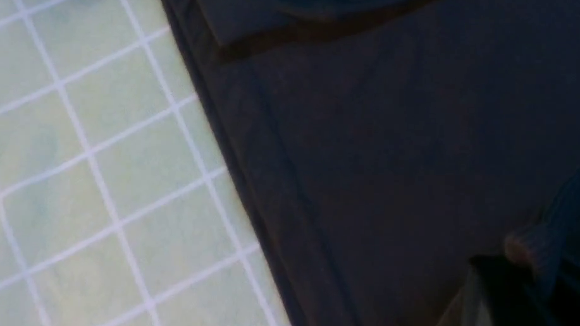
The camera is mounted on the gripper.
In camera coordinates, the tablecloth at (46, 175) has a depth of 0.274 m.
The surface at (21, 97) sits 0.280 m from the camera.
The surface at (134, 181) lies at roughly 0.269 m from the camera.
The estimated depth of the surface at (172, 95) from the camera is 0.274 m.
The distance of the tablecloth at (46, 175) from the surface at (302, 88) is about 0.128 m.
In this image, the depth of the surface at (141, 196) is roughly 0.267 m.
